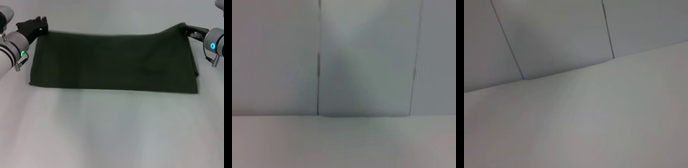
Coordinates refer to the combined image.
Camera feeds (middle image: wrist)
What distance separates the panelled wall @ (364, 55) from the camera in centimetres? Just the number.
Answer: 81.1
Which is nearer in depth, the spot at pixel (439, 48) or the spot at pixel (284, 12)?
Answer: spot at pixel (284, 12)
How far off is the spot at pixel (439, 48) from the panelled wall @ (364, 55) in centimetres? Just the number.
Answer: 30.2
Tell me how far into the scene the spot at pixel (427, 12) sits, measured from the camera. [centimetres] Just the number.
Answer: 81.6
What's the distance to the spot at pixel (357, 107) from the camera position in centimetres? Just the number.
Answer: 84.6
